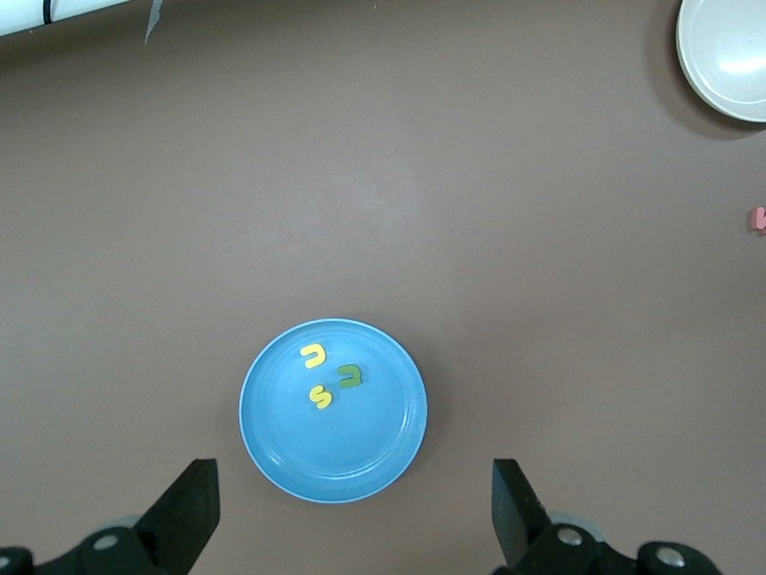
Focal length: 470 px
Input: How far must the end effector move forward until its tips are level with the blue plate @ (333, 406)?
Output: 0.333 meters
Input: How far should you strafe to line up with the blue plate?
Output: 0.048 meters left
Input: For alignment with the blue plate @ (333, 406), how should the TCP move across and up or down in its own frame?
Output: 0.048 meters left / 0.091 meters down
